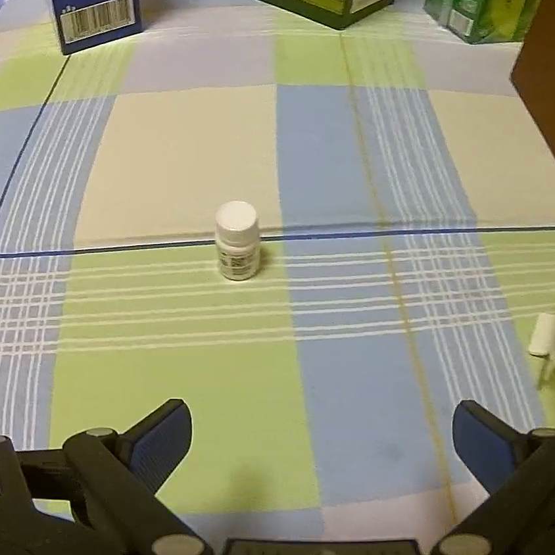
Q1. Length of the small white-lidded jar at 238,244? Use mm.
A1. 51 millimeters

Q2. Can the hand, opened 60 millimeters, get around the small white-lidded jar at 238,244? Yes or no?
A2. yes

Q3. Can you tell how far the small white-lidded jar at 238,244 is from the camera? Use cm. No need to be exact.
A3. 28 centimeters

